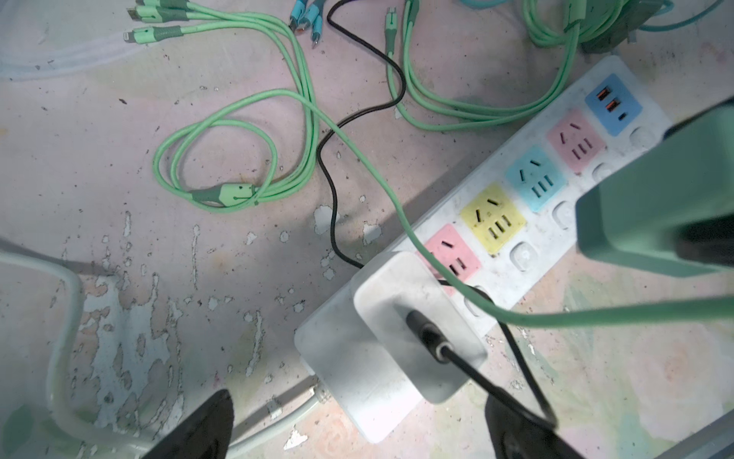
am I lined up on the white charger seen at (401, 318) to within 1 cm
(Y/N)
N
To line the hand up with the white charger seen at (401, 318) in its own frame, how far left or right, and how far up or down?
right: 0.018 m, up: 0.022 m
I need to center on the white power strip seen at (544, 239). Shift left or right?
right
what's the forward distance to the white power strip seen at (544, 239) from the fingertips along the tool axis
approximately 0.093 m
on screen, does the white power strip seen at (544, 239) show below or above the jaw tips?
above
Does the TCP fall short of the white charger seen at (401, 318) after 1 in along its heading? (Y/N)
N
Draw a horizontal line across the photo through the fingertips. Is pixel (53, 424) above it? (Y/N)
N
